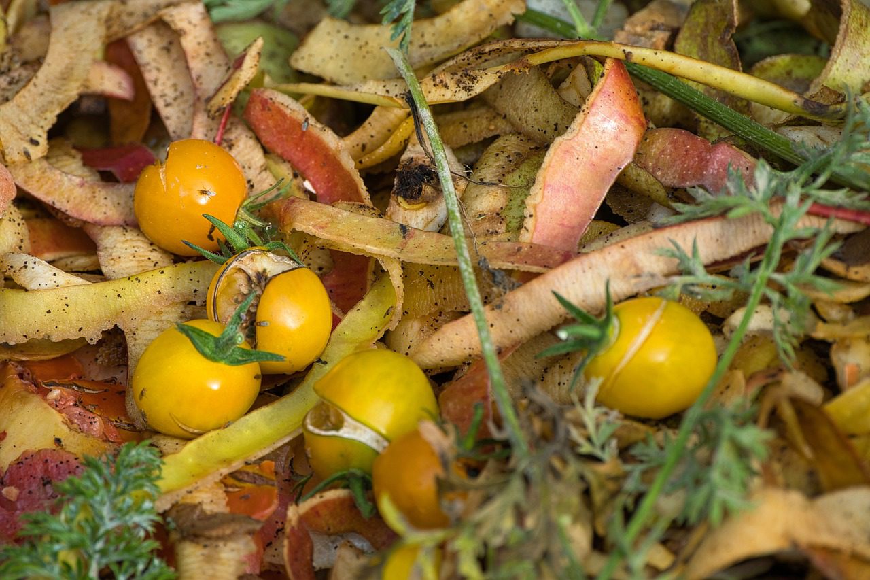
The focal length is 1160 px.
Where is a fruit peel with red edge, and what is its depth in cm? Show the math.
Location: (586, 161)
Edge pixels: (540, 243), (629, 77)
Size in the image = sqrt((629 - 540)**2 + (243 - 77)**2) = 188 px
Actual size ~ 4.4 cm
Depth = focal length * actual size / size in the image = 1160 * 4.4 / 188 = 27.1 cm
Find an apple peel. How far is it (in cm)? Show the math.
Location: (595, 277)
Edge pixels: (410, 353), (860, 225)
Size in the image = sqrt((860 - 410)**2 + (353 - 225)**2) = 468 px
Actual size ~ 10.1 cm
Depth = focal length * actual size / size in the image = 1160 * 10.1 / 468 = 25.0 cm
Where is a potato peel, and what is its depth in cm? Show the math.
Location: (404, 239)
Edge pixels: (276, 216), (571, 258)
Size in the image = sqrt((571 - 276)**2 + (258 - 216)**2) = 298 px
Actual size ~ 6.9 cm
Depth = focal length * actual size / size in the image = 1160 * 6.9 / 298 = 26.9 cm
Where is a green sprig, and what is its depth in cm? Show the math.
Location: (463, 257)
Edge pixels: (404, 55), (522, 455)
Size in the image = sqrt((522 - 404)**2 + (455 - 55)**2) = 417 px
Actual size ~ 8.8 cm
Depth = focal length * actual size / size in the image = 1160 * 8.8 / 417 = 24.5 cm
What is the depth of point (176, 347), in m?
0.258
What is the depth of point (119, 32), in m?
0.326
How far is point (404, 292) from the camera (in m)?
0.277
